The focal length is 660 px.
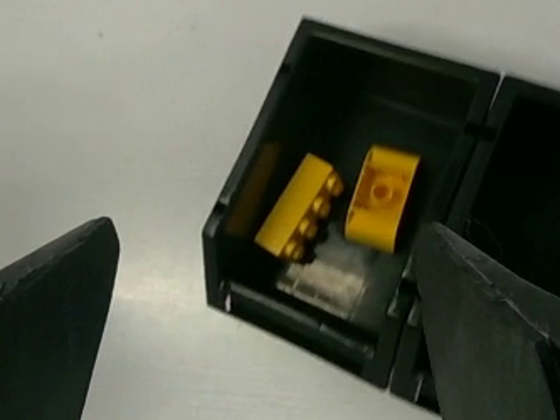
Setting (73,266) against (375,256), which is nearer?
(73,266)

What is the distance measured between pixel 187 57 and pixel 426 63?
205 mm

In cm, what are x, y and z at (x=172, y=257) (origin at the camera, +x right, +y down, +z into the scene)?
(-7.4, 3.2, 45.8)

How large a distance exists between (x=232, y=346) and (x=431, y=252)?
1.036 feet

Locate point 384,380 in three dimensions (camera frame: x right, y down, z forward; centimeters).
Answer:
(5.6, 9.1, 36.1)

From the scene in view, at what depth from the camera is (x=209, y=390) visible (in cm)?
43.1

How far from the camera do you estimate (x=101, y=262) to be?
142mm

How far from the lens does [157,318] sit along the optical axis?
45.2cm

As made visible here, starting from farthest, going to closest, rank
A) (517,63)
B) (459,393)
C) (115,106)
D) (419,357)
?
(115,106), (517,63), (419,357), (459,393)

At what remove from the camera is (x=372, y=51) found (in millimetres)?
362

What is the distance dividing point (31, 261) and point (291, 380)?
318mm

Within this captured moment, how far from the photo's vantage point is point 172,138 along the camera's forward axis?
47.7cm

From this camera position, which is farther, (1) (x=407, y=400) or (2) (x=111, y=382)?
(2) (x=111, y=382)

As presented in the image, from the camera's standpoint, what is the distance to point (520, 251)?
39.2 centimetres

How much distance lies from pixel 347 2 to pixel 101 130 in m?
0.206

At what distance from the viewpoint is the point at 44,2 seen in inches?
21.37

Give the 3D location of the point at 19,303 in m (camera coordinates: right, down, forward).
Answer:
(-0.039, 0.014, 0.100)

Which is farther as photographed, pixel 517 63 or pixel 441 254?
pixel 517 63

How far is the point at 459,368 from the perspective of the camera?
0.113 m

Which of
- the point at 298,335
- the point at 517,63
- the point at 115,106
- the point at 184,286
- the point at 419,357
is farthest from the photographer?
the point at 115,106

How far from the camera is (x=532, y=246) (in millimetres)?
391

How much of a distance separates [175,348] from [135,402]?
4.3 centimetres

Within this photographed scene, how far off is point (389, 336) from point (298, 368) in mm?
95
